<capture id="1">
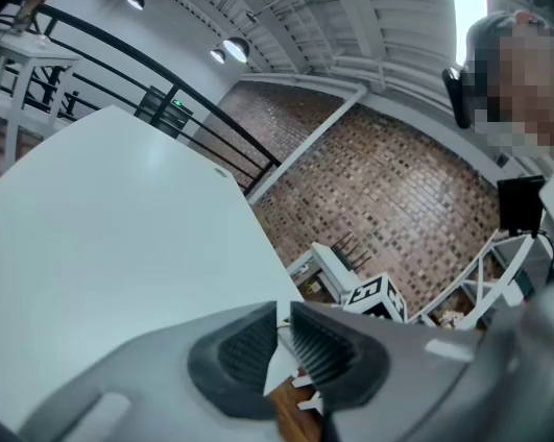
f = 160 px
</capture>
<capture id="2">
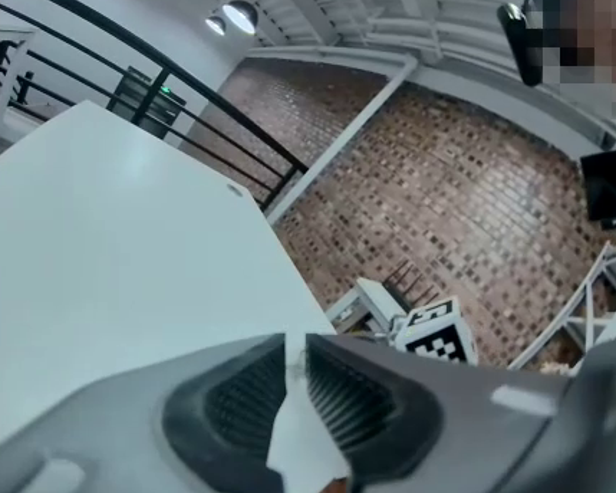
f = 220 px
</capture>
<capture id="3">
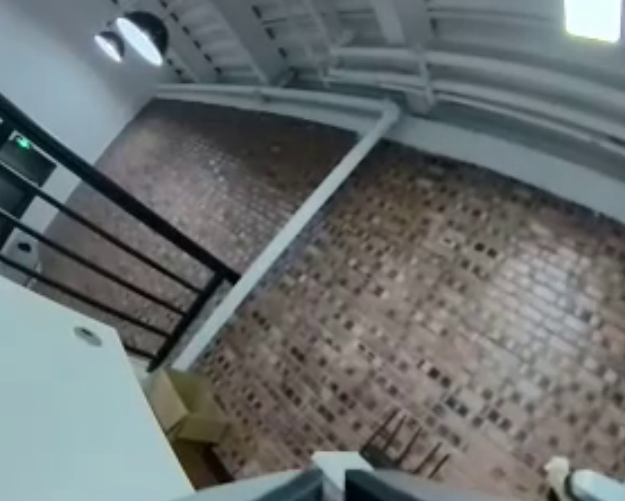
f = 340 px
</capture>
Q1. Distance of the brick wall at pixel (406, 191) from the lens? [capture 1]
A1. The depth is 1.19 metres.

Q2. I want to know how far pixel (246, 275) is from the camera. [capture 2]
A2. Looks like 0.37 metres.

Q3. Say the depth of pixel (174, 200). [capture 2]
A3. That's 0.36 metres.

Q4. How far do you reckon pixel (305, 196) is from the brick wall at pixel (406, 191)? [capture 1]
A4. Close to 1.04 metres.

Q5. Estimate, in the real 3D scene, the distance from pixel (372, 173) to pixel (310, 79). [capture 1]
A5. Around 2.17 metres.

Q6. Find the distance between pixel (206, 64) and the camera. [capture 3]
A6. Somewhere near 4.25 metres.

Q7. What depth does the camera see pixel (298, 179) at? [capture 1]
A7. Roughly 1.90 metres from the viewpoint.

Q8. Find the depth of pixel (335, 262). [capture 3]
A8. Roughly 1.94 metres.

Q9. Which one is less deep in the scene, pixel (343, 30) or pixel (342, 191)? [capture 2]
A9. Pixel (342, 191) is nearer.

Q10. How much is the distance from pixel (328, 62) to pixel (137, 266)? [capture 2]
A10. Roughly 3.42 metres in a straight line.

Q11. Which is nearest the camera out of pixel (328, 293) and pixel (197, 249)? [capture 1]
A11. Going with pixel (197, 249).

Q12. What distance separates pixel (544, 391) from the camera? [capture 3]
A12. Roughly 1.13 metres.

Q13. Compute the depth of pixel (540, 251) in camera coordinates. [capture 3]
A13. 1.44 metres or so.

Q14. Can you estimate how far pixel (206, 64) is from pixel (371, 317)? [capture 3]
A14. Best guess: 4.20 metres.

